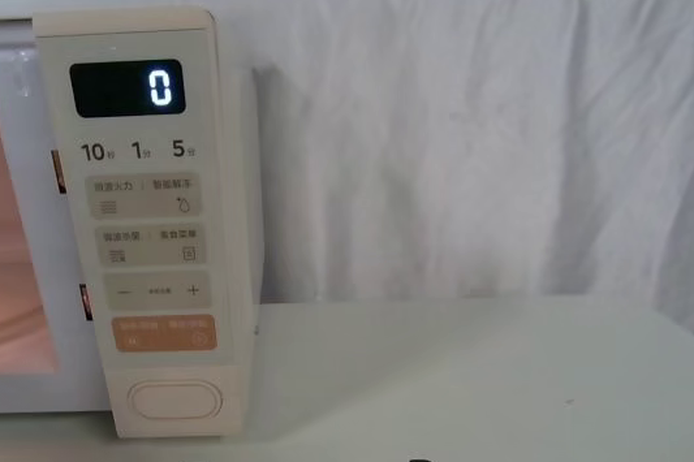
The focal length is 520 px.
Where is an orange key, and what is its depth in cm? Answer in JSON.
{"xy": [166, 337], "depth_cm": 29.2}
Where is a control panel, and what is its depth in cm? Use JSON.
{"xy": [146, 215], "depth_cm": 26.2}
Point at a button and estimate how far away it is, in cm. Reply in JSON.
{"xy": [175, 401], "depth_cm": 31.0}
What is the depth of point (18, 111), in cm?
24.3
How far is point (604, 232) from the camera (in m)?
0.58
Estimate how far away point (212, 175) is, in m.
0.26
